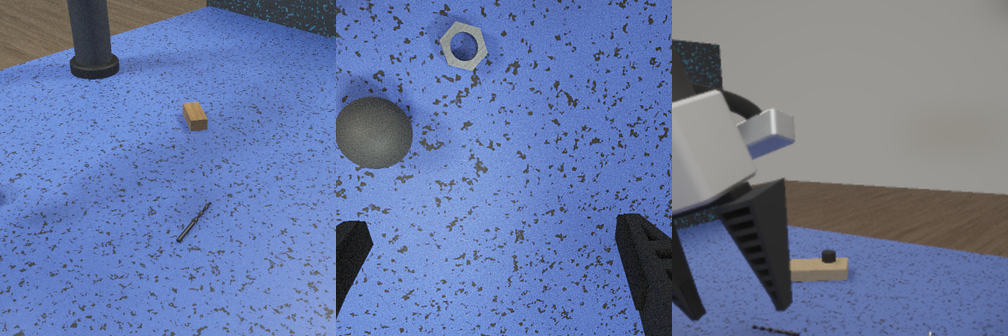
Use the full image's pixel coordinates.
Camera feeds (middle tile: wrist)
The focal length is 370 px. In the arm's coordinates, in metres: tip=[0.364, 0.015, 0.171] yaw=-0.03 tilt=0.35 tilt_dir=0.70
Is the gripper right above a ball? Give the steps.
Ball: pixel (373, 133)
Going straight down, the gripper lands at: (456, 137)
Error right in the picture ≈ -0.046 m
Error up in the picture ≈ 0.015 m
Picture right, in the arm's axes = (cos(yaw), sin(yaw)) = (cos(-0.03), sin(-0.03)) = (1.000, -0.030)
Picture up, in the arm's axes = (-sin(yaw), cos(yaw)) = (0.030, 1.000)
Move = error right * picture right + error up * picture up = -0.046 * (1.000, -0.030) + 0.015 * (0.030, 1.000) = (-0.046, 0.016) m
Goal = tip + move = (0.364, 0.015) + (-0.046, 0.016) = (0.318, 0.031) m
Length of the move = sqrt((-0.046)^2 + 0.016^2) = 0.049 m
Lined up (within 0.02 m)? 0.049 >= 0.02, so no
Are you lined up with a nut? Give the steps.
Nut: pixel (476, 40)
Going straight down, the gripper lands at: (456, 137)
Error right in the picture ≈ 0.017 m
Error up in the picture ≈ 0.063 m
Picture right, in the arm's axes = (cos(yaw), sin(yaw)) = (cos(-0.03), sin(-0.03)) = (1.000, -0.030)
Picture up, in the arm's axes = (-sin(yaw), cos(yaw)) = (0.030, 1.000)
Move = error right * picture right + error up * picture up = 0.017 * (1.000, -0.030) + 0.063 * (0.030, 1.000) = (0.019, 0.062) m
Goal = tip + move = (0.364, 0.015) + (0.019, 0.062) = (0.383, 0.077) m
Length of the move = sqrt(0.019^2 + 0.062^2) = 0.065 m
Lined up (within 0.02 m)? 0.065 >= 0.02, so no
